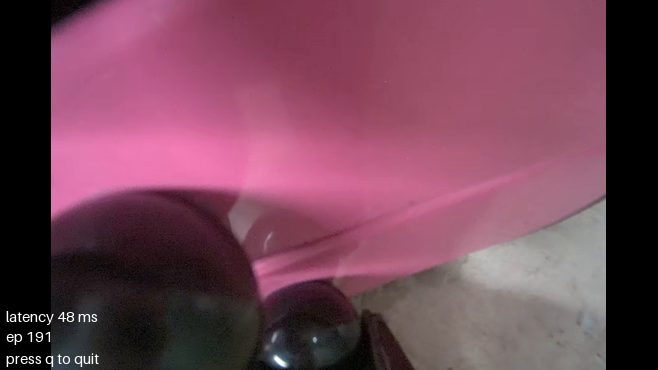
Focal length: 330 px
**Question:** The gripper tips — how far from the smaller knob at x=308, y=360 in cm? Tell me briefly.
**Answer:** 1.8 centimetres.

